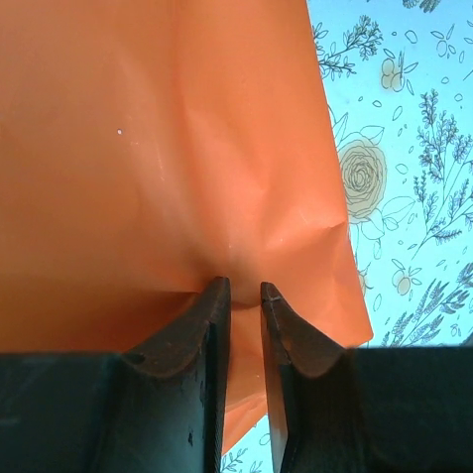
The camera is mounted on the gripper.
Question: Which way, and how far, should the hand shift sideways to be centered on the orange paper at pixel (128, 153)?
A: left by 36 mm
B: right by 36 mm
Answer: A

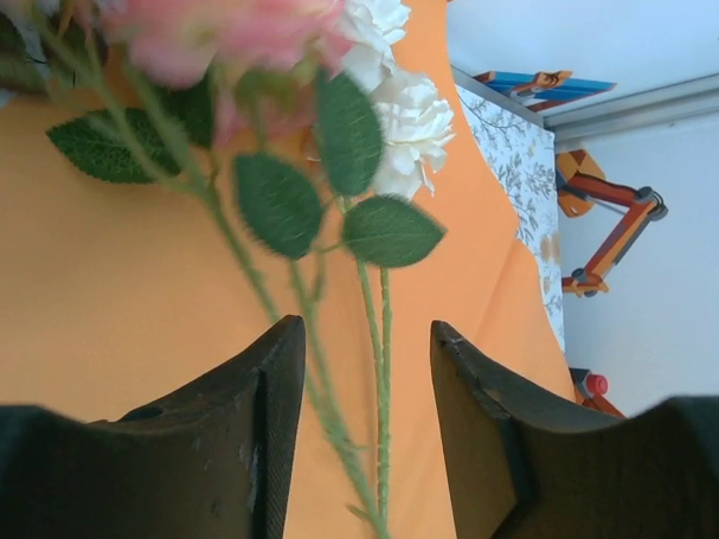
Question: Which way, and how far, should the hand shift sideways to be centered on the cream flower at pixel (416, 119)?
A: left by 22 mm
B: right by 22 mm
Answer: B

